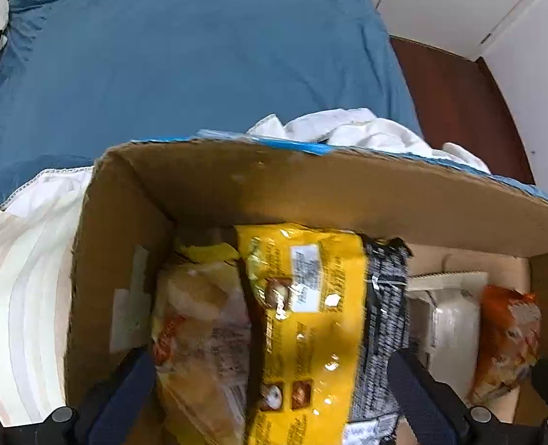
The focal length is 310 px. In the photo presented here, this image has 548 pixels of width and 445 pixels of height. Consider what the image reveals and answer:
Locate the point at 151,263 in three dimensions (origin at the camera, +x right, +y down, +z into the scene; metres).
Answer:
(-0.066, 0.021, 0.152)

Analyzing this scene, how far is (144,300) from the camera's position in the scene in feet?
0.47

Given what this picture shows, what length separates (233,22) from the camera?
0.68 m

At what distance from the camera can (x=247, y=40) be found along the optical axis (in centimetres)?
66.8

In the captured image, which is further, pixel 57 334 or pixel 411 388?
pixel 57 334

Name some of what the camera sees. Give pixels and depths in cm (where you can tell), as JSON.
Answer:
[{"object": "yellow packet", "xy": [302, 324], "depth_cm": 14.7}, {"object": "open cardboard box", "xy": [342, 170], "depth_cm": 11.2}, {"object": "clear-and-yellow egg biscuit packet", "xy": [198, 338]}, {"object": "blue sheet", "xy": [178, 57], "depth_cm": 64.3}]

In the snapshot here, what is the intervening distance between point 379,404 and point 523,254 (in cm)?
18.8

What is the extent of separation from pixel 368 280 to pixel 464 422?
0.10 metres

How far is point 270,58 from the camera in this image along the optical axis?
2.151ft

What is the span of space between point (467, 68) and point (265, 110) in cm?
167.5

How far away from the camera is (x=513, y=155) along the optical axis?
132.5cm

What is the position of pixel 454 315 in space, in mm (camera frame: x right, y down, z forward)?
(119, 57, 168)

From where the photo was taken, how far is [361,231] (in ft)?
0.58

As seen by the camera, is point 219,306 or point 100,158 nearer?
point 100,158

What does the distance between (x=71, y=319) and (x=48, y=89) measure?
2.729ft

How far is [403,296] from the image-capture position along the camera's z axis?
0.527ft

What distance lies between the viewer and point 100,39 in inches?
25.13
